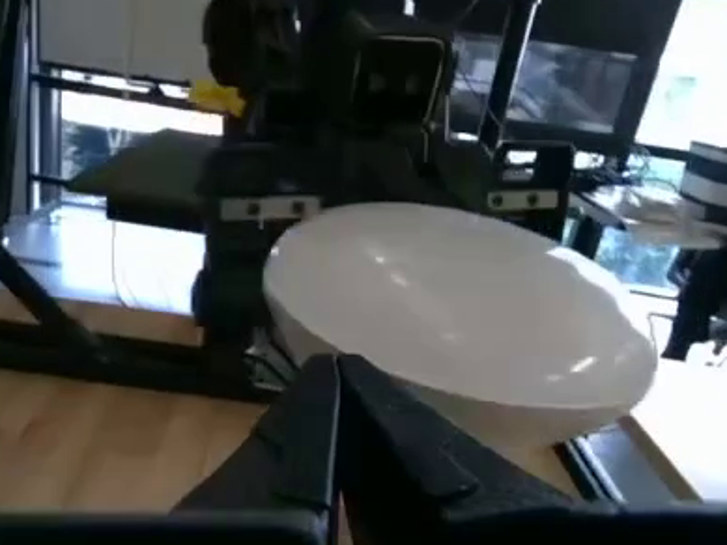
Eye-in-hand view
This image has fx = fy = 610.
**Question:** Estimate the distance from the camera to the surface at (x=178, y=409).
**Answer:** Looks like 59.4 centimetres.

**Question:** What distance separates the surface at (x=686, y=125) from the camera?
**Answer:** 330.8 centimetres from the camera.

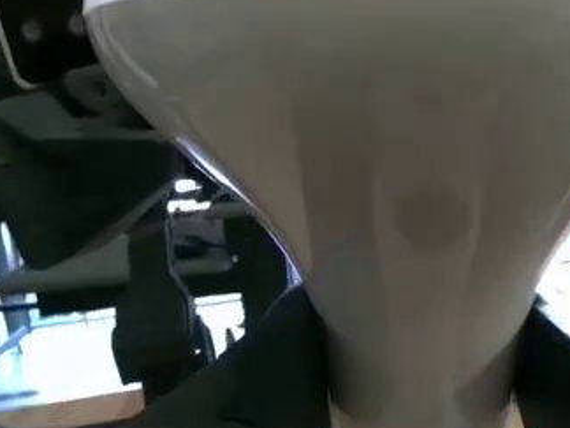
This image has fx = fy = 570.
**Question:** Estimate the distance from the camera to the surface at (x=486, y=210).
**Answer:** Looks like 6.8 centimetres.

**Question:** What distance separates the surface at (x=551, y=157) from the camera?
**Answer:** 6.3 centimetres from the camera.

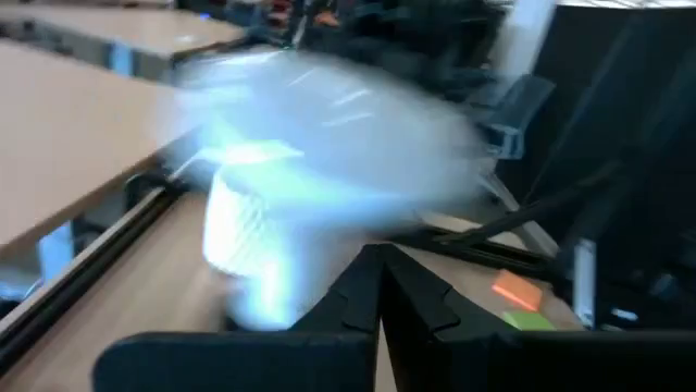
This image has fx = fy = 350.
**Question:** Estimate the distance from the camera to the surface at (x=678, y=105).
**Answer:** Looks like 52.7 centimetres.

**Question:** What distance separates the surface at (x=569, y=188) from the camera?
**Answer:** 61.6 centimetres from the camera.

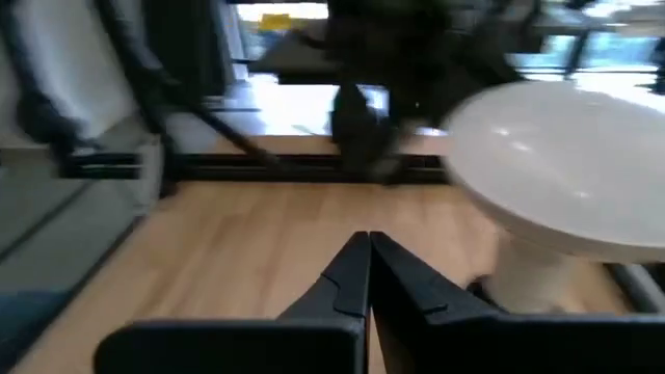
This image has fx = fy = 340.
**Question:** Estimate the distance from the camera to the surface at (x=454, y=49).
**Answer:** Looks like 21.3 centimetres.

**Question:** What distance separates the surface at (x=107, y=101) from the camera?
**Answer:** 269.6 centimetres from the camera.

